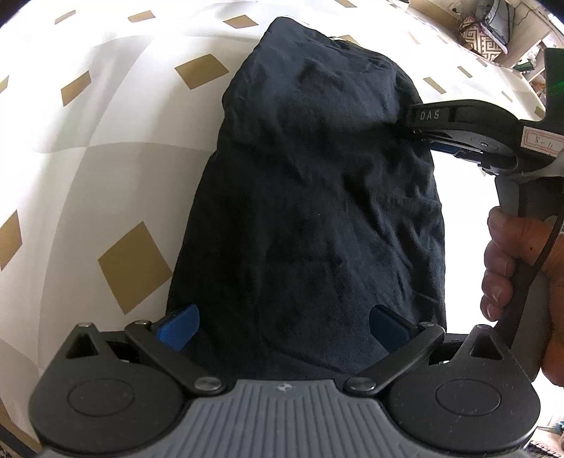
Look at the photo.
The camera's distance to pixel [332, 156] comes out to 0.181 m.
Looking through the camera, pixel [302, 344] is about 0.155 m away.
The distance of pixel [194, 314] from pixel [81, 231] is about 0.109 m.
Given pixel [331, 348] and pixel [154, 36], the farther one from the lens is pixel [154, 36].
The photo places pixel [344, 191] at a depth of 0.183 m.
